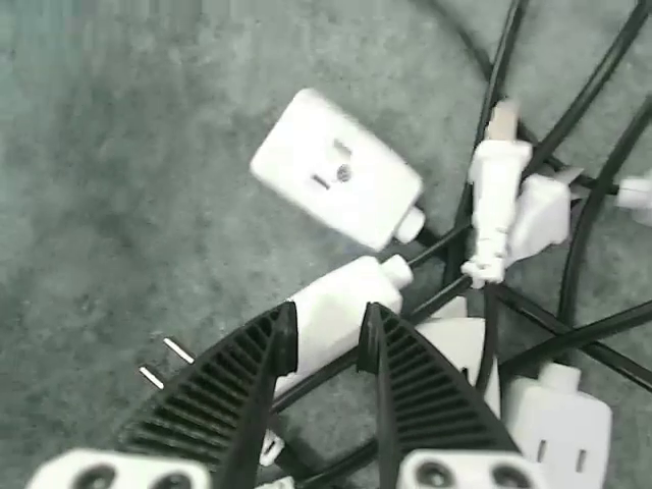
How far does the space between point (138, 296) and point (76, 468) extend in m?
0.106

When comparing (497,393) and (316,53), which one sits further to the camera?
(316,53)

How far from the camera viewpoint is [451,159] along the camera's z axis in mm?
165

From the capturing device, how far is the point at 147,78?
17.4 centimetres

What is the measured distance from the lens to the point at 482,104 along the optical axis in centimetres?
16.5

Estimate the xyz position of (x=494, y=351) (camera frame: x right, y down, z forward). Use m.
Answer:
(0.053, 0.034, 0.142)

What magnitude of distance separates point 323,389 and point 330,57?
0.121 meters

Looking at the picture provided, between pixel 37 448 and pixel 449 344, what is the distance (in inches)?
6.08

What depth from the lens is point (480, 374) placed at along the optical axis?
0.458 ft

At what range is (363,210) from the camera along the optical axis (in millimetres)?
147

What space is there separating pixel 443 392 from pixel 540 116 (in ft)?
0.375

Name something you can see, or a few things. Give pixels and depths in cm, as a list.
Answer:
- long socket (341,290): 14.6 cm
- face-up socket (336,173): 14.6 cm
- loose plug (179,350): 16.8 cm

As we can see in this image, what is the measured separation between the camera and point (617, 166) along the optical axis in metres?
0.155

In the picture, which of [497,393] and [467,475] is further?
[497,393]

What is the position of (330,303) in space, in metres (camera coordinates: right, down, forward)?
(0.003, 0.020, 0.146)

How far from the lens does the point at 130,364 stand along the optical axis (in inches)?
6.74

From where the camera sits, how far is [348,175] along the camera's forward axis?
0.146m
